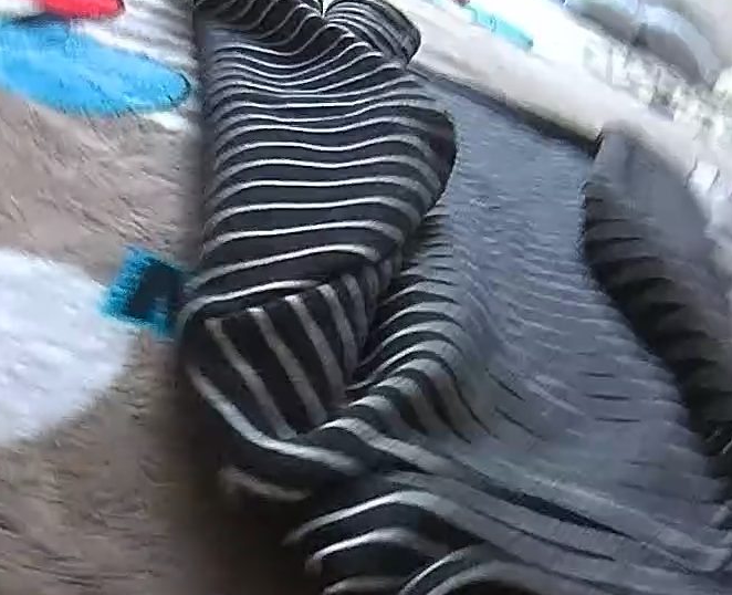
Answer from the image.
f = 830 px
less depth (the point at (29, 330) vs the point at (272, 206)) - the point at (29, 330)
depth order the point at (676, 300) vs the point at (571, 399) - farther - the point at (676, 300)
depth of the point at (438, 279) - 0.240 m
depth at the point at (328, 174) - 0.249 m
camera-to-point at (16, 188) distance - 0.229 m
